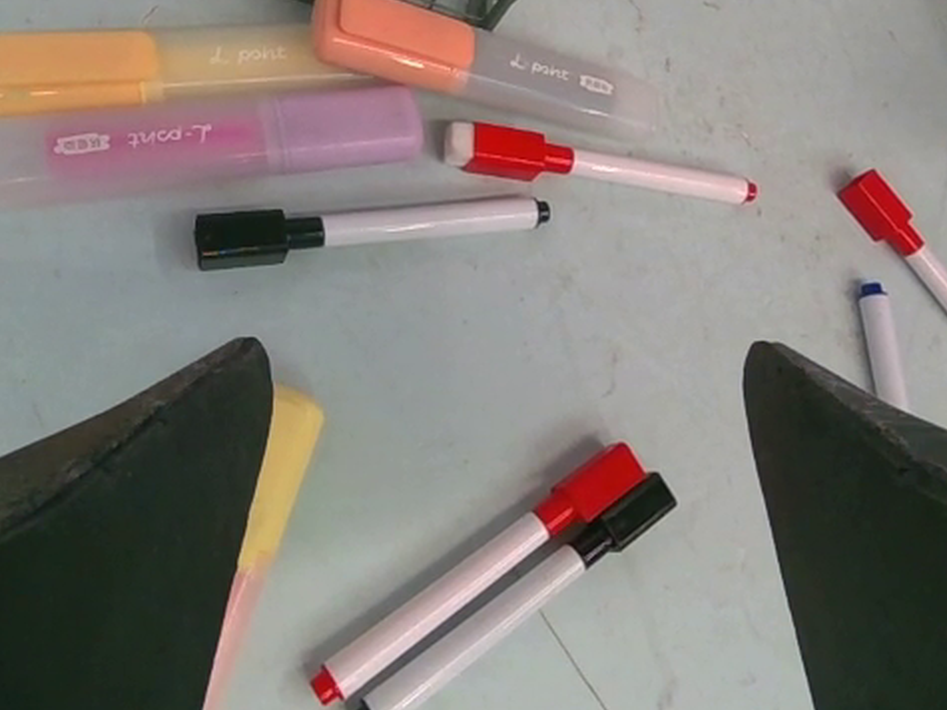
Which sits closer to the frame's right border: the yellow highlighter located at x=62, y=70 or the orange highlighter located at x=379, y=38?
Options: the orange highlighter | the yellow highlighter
the orange highlighter
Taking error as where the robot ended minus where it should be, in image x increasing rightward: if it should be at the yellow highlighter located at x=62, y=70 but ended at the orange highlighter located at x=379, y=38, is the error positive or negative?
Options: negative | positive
positive
